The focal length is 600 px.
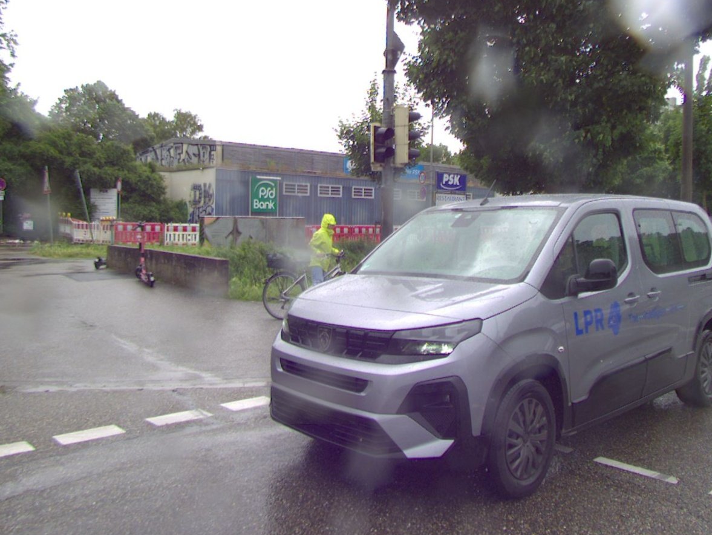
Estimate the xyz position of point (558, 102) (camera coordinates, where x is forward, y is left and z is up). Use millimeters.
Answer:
(14255, -4771, 3750)

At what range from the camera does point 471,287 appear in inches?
139

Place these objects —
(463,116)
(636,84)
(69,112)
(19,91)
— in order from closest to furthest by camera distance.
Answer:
1. (636,84)
2. (463,116)
3. (19,91)
4. (69,112)

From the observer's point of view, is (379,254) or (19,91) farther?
(19,91)

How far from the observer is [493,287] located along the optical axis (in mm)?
3685

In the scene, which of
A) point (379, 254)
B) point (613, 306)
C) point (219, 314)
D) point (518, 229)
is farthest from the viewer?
point (219, 314)

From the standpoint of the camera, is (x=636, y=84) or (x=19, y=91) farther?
(x=19, y=91)

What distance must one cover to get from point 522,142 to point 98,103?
55.5m

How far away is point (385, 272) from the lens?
4.36 metres

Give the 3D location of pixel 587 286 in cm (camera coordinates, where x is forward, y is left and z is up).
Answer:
(406, -151, -11)

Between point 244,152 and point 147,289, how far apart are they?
1122 inches

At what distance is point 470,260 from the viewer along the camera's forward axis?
5806mm

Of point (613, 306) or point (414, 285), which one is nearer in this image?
point (414, 285)

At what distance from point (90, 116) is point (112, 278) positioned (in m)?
51.5

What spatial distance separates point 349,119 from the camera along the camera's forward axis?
22556 mm

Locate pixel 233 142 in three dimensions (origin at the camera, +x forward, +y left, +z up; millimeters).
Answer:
(38148, 7934, 7780)

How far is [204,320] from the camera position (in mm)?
8914

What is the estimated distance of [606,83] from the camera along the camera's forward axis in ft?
48.1

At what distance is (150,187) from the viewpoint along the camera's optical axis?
33.8 meters

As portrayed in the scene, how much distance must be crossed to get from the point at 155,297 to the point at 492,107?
29.2 ft

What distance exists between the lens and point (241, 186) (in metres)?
36.1

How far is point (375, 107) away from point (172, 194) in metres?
21.0

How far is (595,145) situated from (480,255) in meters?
11.4
